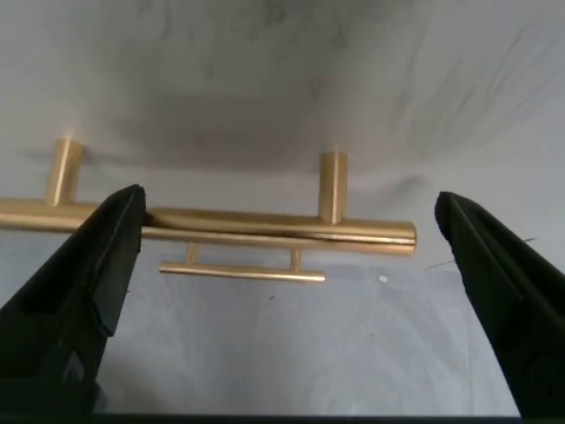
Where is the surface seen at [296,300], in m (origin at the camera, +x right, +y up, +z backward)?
(0.019, -0.127, -0.552)

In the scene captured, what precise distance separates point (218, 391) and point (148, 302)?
160 mm

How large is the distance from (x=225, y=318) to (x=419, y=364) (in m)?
0.278

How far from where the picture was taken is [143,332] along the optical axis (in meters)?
0.546

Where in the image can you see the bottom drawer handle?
(243, 273)

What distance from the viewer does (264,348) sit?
54.3cm

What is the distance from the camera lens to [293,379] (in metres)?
0.535

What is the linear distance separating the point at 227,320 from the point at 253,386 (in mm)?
97

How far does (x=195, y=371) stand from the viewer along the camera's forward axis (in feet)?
1.765

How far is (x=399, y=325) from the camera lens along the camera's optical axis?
549 millimetres

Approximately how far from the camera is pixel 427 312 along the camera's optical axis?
0.552 metres

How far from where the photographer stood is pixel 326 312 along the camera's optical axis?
0.551 meters

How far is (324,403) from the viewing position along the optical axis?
1.728ft

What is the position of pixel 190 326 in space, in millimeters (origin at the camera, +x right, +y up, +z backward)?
(-133, -165, -547)

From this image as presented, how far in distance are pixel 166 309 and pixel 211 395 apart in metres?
0.135
